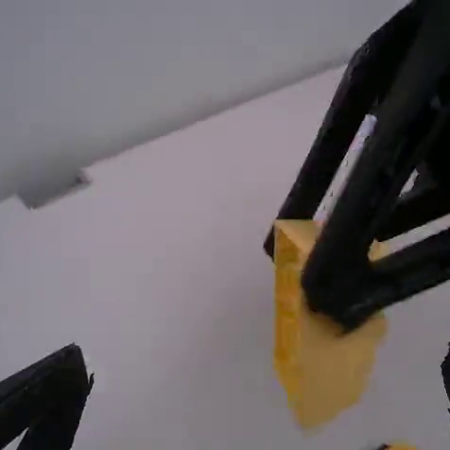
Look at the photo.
Where does the yellow block at (333, 364) sit laterally compared with the fingertips? (Unit: millimeters)
Just about 17 mm right.
